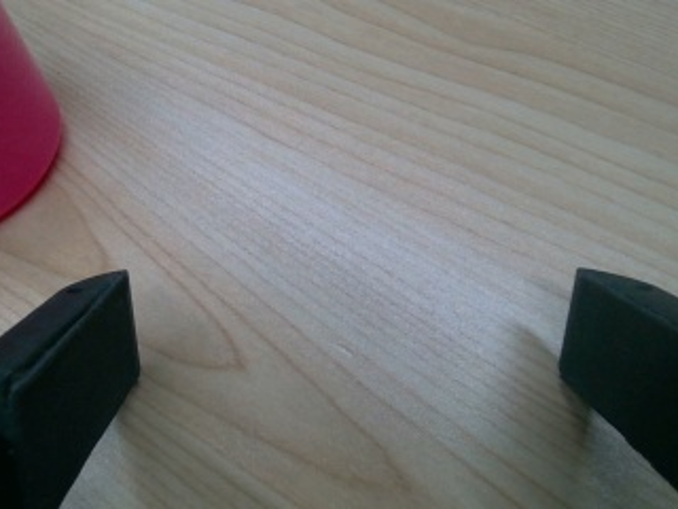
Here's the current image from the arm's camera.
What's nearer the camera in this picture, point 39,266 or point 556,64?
Point 39,266.

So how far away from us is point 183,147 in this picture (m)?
~0.122 m.

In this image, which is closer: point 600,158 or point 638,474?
Point 638,474.

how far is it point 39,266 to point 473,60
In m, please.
~0.134 m.

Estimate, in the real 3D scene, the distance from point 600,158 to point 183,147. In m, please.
~0.112 m.

